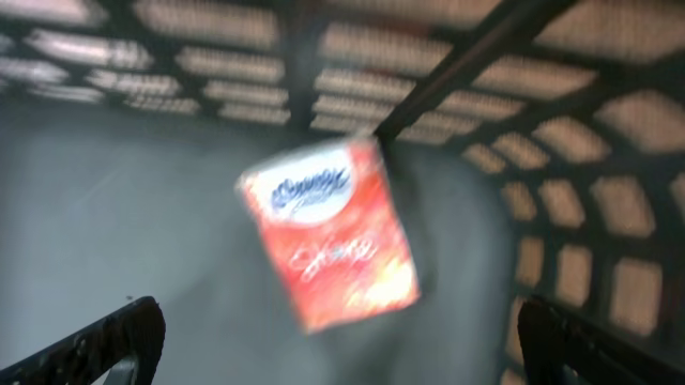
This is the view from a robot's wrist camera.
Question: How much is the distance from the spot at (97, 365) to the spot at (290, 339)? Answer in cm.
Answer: About 10.8 cm.

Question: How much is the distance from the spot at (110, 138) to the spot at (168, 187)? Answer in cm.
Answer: About 3.4 cm.

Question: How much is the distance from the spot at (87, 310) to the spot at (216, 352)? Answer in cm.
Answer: About 6.2 cm.

